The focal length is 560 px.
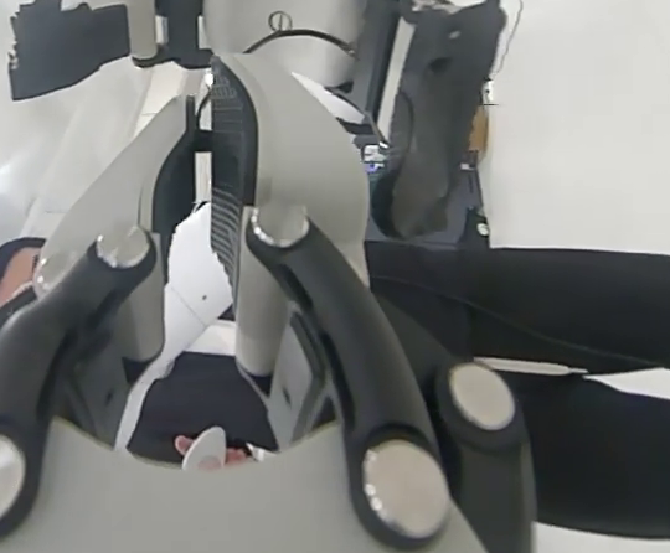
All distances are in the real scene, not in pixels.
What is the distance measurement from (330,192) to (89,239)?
4.2cm

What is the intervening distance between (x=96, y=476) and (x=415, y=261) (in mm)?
963

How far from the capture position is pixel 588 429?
913 millimetres

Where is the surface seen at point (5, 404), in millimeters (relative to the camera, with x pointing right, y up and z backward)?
(-39, -16, -67)

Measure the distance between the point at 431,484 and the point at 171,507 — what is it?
0.027 metres

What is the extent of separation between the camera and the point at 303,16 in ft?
0.549

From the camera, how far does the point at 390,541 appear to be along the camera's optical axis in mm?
69

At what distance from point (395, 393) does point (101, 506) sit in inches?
1.40

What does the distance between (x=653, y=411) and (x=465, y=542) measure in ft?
3.111

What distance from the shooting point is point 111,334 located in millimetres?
85

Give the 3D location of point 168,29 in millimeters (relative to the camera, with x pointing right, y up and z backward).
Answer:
(-56, 84, -173)

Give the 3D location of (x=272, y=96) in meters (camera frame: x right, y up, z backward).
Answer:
(-0.011, 0.034, -0.103)

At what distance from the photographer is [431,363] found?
89 mm

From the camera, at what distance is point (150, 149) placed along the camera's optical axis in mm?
100

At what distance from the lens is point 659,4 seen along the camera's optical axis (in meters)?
1.919

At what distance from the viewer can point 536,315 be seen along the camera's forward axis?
97.8cm

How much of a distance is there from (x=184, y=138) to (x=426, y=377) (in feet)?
0.189

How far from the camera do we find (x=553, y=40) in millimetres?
2832
